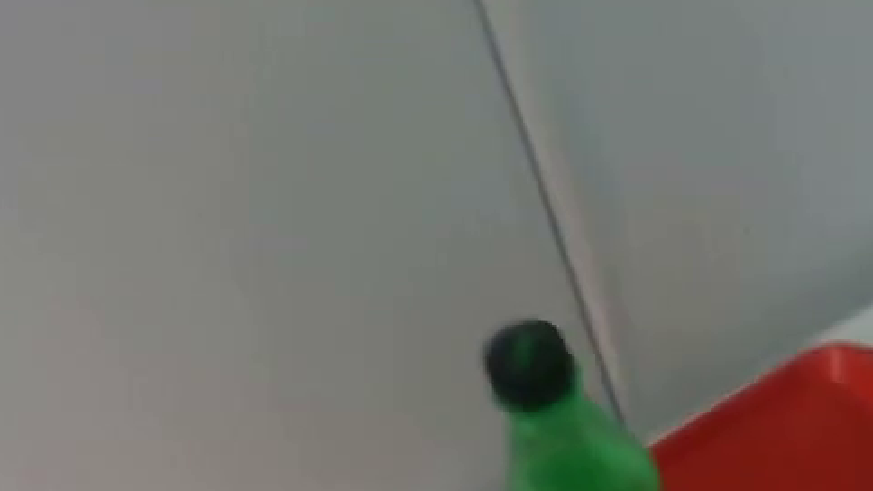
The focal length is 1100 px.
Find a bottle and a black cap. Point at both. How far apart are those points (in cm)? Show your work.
Bottle: pixel (585, 486), depth ≈ 38.8 cm
Black cap: pixel (532, 369), depth ≈ 35.6 cm
Offset across the image ≈ 4.6 cm
Depth offset = 38.8 - 35.6 = 3.2 cm
Total distance = √(offset across the image² + depth offset²) = √(4.6² + 3.2²) = 5.6 cm
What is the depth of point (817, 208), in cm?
65.3
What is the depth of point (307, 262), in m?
0.513
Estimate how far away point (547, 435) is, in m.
0.374
